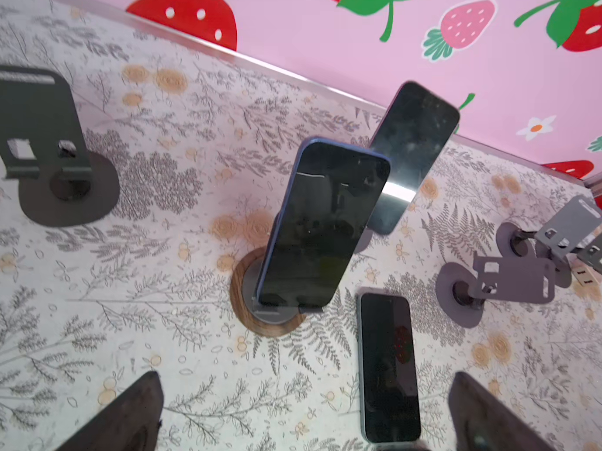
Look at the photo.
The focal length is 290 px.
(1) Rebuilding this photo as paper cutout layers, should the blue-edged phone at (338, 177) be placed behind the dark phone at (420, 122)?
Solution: No.
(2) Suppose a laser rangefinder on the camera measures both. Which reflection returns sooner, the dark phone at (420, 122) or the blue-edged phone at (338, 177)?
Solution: The blue-edged phone.
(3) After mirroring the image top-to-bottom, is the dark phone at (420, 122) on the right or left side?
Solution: Right.
